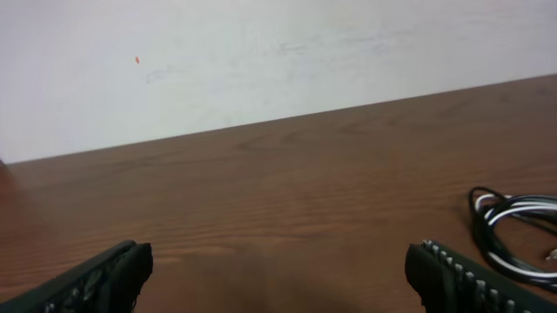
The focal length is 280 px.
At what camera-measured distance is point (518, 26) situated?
0.590 metres

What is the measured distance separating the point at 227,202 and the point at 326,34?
0.378m

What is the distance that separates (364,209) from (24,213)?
0.514 m

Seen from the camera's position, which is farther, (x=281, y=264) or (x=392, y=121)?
(x=392, y=121)

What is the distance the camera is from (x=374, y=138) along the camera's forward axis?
0.500 m

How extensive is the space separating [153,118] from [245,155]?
0.234m

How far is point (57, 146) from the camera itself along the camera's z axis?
59.6 centimetres

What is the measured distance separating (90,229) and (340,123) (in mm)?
457

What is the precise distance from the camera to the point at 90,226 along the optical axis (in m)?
0.391

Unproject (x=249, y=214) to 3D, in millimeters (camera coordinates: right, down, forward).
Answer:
(-41, 75, 371)

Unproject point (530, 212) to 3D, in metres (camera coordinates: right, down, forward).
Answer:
(0.265, 0.059, 0.296)

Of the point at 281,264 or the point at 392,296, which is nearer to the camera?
the point at 392,296

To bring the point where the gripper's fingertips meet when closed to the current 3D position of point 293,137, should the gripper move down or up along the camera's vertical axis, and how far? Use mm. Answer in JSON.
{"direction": "up", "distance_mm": 70}

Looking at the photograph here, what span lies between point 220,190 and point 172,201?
0.233ft

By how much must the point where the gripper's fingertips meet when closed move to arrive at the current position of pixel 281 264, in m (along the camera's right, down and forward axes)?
(0.002, 0.079, 0.201)

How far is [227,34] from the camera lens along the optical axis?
53.1 cm

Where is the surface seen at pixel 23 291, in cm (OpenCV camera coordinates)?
(-28.4, 14.9, 30.9)

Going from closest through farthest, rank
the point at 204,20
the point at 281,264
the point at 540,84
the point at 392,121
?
the point at 281,264 → the point at 204,20 → the point at 392,121 → the point at 540,84

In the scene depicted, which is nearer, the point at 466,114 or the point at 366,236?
the point at 366,236

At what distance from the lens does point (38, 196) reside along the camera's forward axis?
475 mm

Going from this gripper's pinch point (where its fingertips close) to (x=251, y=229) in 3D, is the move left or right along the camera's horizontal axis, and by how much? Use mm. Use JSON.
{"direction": "left", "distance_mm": 35}

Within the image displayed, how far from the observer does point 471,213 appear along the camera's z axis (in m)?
0.322

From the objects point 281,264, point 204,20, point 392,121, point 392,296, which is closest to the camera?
point 392,296

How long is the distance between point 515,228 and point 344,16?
0.441m

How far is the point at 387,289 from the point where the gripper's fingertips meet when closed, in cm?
21.0

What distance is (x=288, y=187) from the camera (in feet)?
1.342

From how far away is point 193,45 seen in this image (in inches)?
21.01
